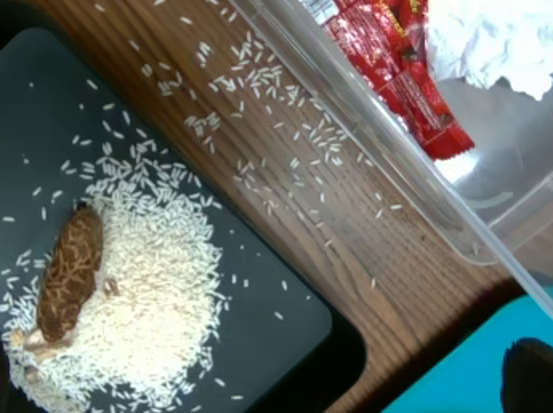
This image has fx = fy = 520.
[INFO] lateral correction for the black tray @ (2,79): left
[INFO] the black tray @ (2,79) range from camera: 27.8 centimeters
